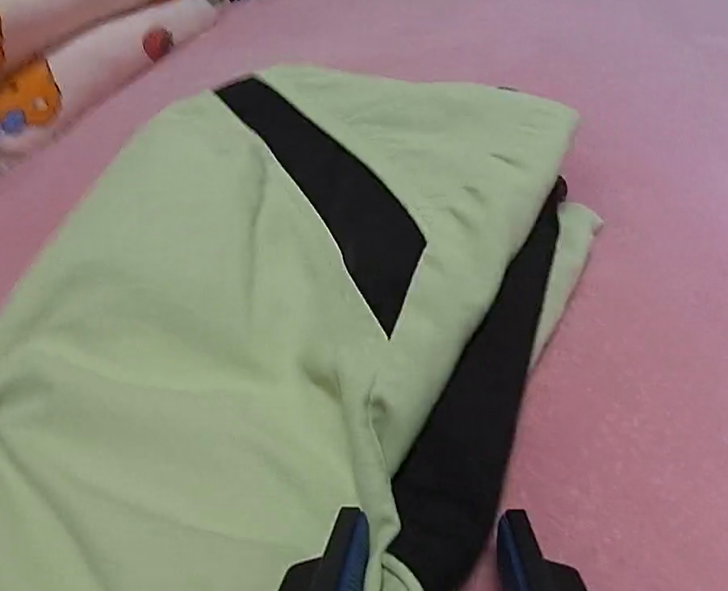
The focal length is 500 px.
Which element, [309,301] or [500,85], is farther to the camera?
[500,85]

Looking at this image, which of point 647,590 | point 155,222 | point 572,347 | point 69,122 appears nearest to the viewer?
point 647,590

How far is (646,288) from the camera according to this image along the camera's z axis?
0.176 m

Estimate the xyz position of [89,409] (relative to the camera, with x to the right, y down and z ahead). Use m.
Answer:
(-0.094, 0.033, 0.146)

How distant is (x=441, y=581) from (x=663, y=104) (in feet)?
1.131

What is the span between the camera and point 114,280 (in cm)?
17.3

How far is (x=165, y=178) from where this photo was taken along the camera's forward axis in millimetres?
206

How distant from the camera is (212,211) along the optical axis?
18.4cm

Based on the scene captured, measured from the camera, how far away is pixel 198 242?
0.175 meters

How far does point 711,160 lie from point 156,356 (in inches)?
11.83

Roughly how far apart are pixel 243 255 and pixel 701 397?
0.165m

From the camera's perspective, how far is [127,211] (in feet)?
0.648

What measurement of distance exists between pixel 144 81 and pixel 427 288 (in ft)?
2.629

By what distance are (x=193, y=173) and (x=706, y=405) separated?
22.0 centimetres

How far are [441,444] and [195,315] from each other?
8.9 centimetres

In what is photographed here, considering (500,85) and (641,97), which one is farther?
(500,85)

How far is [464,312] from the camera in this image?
14.2 cm

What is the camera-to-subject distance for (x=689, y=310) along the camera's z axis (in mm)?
163

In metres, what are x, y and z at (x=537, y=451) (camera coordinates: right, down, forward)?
(0.053, 0.048, 0.140)

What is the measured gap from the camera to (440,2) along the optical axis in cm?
62.6

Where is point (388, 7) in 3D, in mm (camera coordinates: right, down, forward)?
(20, -441, 659)

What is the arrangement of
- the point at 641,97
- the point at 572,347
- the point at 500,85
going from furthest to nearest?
the point at 500,85 → the point at 641,97 → the point at 572,347

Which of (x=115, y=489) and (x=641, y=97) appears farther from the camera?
(x=641, y=97)
